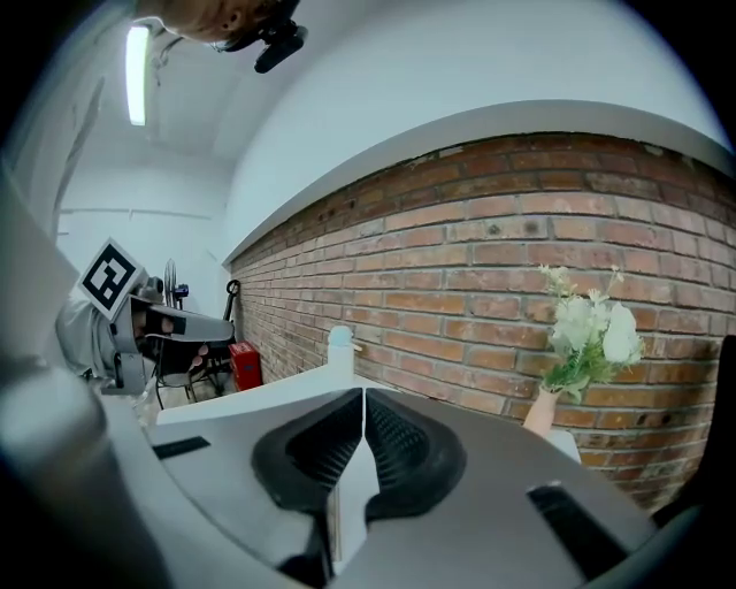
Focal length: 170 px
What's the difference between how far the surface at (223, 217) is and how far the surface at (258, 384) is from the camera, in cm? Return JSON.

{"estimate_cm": 67.3}

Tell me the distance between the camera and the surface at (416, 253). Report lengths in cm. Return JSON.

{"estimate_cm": 45.1}

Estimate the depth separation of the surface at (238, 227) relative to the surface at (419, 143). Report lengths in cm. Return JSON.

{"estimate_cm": 92.2}

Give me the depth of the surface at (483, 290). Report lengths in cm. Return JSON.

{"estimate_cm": 35.1}

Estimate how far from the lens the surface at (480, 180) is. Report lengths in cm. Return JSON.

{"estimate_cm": 33.2}

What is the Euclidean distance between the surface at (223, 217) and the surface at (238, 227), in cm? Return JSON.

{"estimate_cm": 138.0}

